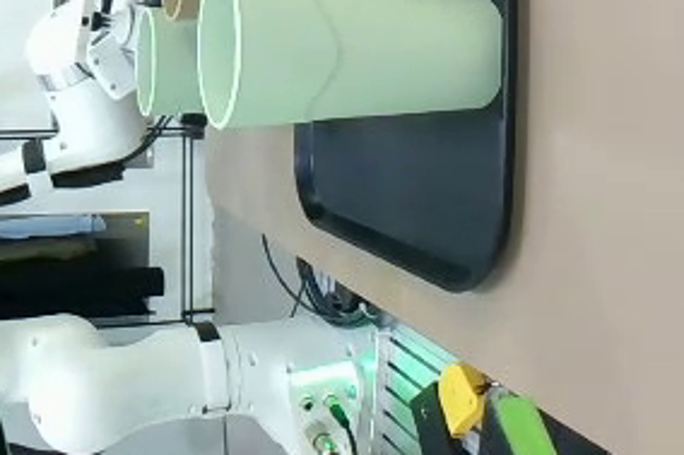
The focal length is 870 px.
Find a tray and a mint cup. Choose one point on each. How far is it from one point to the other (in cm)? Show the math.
Tray: pixel (410, 188), depth ≈ 58.6 cm
Mint cup: pixel (299, 46), depth ≈ 42.3 cm
Offset in the image plane ≈ 11.5 cm
Depth offset = 58.6 − 42.3 = 16.3 cm
Distance = √(offset in the image plane² + depth offset²) = √(11.5² + 16.3²) = 19.9 cm
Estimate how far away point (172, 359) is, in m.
0.968
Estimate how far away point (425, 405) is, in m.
0.839
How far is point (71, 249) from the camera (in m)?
4.142
